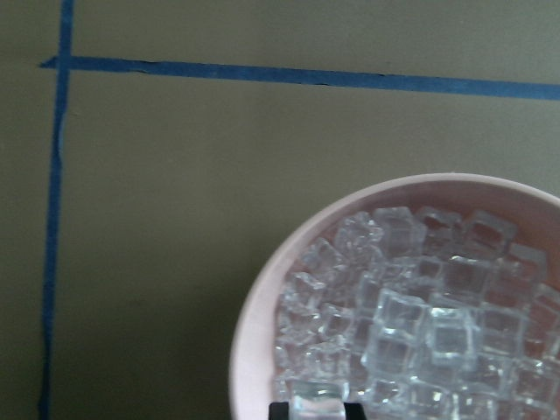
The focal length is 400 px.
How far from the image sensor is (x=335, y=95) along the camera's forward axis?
291 millimetres

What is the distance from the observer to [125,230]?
0.315m

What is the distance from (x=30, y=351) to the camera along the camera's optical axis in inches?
12.97

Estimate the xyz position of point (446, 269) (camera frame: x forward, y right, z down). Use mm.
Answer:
(240, 98, 36)

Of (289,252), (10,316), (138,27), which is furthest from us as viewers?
(10,316)

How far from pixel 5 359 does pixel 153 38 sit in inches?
11.31

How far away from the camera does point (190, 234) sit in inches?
12.15

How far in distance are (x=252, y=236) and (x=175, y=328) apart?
0.308 feet

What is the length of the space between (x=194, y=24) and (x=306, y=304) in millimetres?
221

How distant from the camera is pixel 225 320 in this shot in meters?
0.306

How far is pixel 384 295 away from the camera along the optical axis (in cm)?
23.9

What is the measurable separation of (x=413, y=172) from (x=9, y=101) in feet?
1.054

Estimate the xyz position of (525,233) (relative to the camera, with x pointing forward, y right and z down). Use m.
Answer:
(0.227, 0.137, 0.014)

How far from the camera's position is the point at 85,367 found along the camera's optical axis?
32.4 cm

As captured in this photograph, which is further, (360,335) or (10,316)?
(10,316)

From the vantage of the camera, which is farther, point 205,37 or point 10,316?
point 10,316

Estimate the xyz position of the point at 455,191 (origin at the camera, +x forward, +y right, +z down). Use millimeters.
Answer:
(215, 93, -9)

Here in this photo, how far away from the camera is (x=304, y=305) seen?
239 mm

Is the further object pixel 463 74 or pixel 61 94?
pixel 61 94

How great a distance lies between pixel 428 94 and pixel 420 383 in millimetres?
189

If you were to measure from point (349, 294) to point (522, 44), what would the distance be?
207 millimetres

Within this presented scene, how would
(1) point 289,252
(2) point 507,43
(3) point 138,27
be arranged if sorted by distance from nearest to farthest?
(1) point 289,252, (2) point 507,43, (3) point 138,27

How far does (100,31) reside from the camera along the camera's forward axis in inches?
12.36
